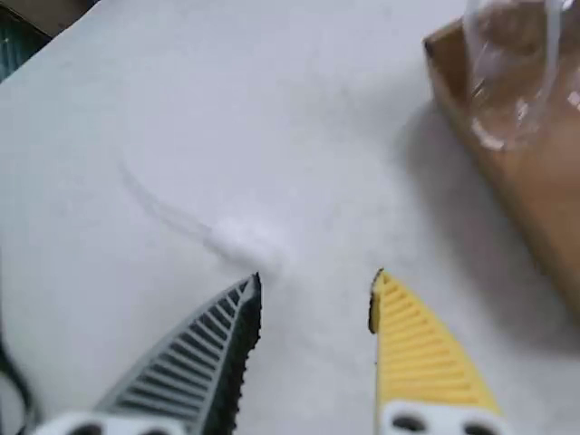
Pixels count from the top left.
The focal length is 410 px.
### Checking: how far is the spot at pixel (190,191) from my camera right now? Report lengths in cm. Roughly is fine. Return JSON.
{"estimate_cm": 27}

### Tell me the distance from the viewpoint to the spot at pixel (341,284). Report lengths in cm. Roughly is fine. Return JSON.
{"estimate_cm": 23}

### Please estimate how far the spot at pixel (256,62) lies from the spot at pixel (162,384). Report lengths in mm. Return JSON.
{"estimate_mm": 233}

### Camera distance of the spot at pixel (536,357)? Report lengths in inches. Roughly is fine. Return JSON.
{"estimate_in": 8}

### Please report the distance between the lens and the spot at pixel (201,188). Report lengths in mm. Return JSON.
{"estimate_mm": 268}

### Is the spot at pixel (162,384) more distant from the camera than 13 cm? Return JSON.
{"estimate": false}

